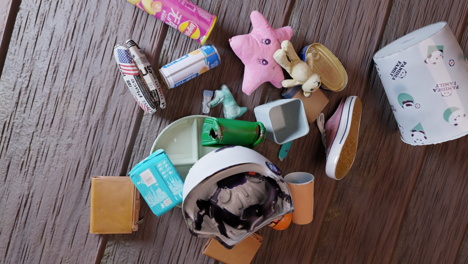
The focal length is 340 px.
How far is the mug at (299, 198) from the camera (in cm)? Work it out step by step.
Edge pixels: (298, 171), (298, 224)
Actual span ≈ 14.0 cm
Span in the image = 224 - 171 = 53 px
Depth = focal length * actual span / span in the image = 340 * 14.0 / 53 = 89.8 cm
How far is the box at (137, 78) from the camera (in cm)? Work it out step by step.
Edge pixels: (119, 44), (154, 113)
Actual span ≈ 16.6 cm
Span in the image = sqrt((154 - 119)^2 + (113 - 44)^2) = 77 px
Depth = focal length * actual span / span in the image = 340 * 16.6 / 77 = 73.3 cm
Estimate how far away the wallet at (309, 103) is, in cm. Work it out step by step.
Edge pixels: (285, 88), (316, 119)
Actual span ≈ 11.2 cm
Span in the image = sqrt((316 - 285)^2 + (119 - 88)^2) = 44 px
Depth = focal length * actual span / span in the image = 340 * 11.2 / 44 = 86.5 cm
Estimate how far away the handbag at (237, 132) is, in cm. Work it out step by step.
Edge pixels: (201, 131), (265, 136)
Actual span ≈ 14.3 cm
Span in the image = sqrt((265 - 201)^2 + (136 - 131)^2) = 64 px
Depth = focal length * actual span / span in the image = 340 * 14.3 / 64 = 76.0 cm
